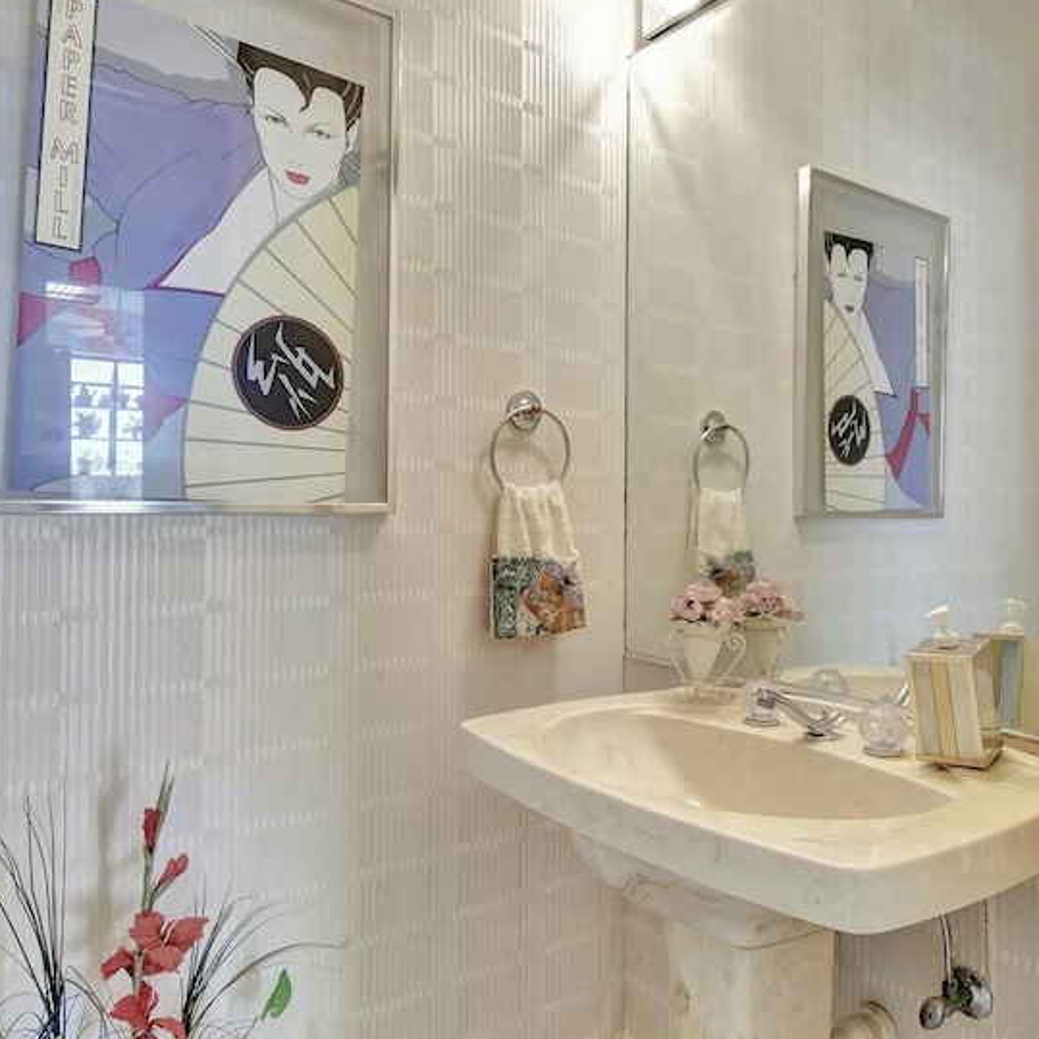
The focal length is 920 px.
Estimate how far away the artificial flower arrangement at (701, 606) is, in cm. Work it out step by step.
Edges: (670, 614), (740, 614)
Actual size ~ 11.2 cm
Size in pixels = 740 - 670 = 70 px
Distance from the camera = focal length * actual size / size in pixels = 920 * 11.2 / 70 = 147.2 cm
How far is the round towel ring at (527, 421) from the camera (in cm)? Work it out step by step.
Edges: (512, 396), (561, 484)
Actual size ~ 17.3 cm
Size in pixels = sqrt((561 - 512)**2 + (484 - 396)**2) = 101 px
Distance from the camera = focal length * actual size / size in pixels = 920 * 17.3 / 101 = 157.6 cm
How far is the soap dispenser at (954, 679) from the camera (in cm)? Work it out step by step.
Edges: (946, 607), (955, 767)
Actual size ~ 19.4 cm
Size in pixels = sqrt((955 - 946)**2 + (767 - 607)**2) = 160 px
Distance from the camera = focal length * actual size / size in pixels = 920 * 19.4 / 160 = 111.5 cm
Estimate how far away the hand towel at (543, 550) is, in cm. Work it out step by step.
Edges: (526, 485), (539, 638)
Actual size ~ 25.3 cm
Size in pixels = sqrt((539 - 526)**2 + (638 - 485)**2) = 154 px
Distance from the camera = focal length * actual size / size in pixels = 920 * 25.3 / 154 = 151.1 cm
